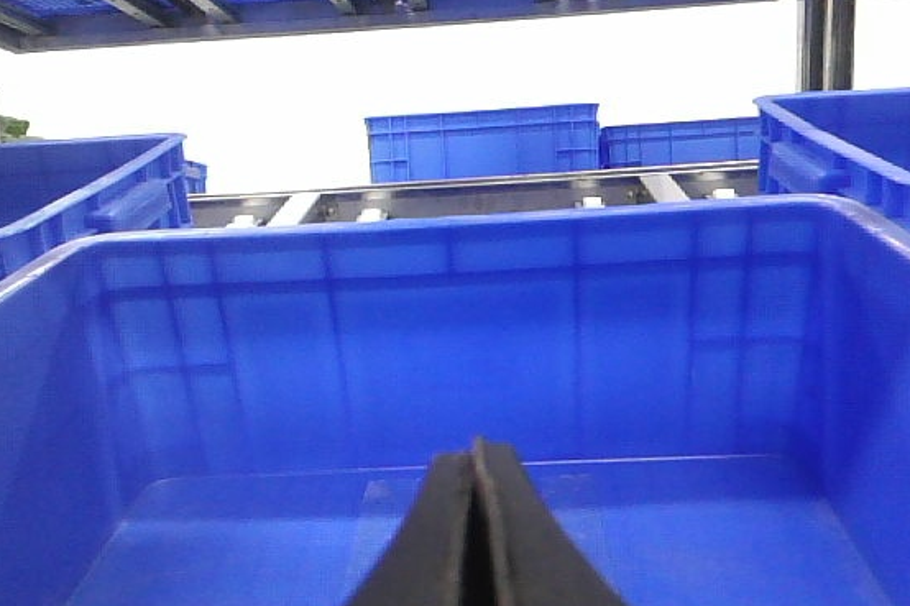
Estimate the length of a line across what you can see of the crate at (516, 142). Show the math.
Real size ≈ 42.3 cm
Edge pixels: (370, 150), (596, 136)
Size in the image = sqrt((596 - 370)^2 + (150 - 136)^2) = 226 px
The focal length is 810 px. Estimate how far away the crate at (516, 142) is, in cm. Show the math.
Distance = focal length * real size / size in the image = 810 * 42.3 / 226 = 151.6 cm
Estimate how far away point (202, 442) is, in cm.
49.7
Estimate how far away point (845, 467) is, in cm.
42.5
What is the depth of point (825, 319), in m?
0.437
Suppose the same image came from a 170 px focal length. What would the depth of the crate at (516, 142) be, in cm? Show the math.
Distance = focal length * real size / size in the image = 170 * 42.3 / 226 = 31.8 cm
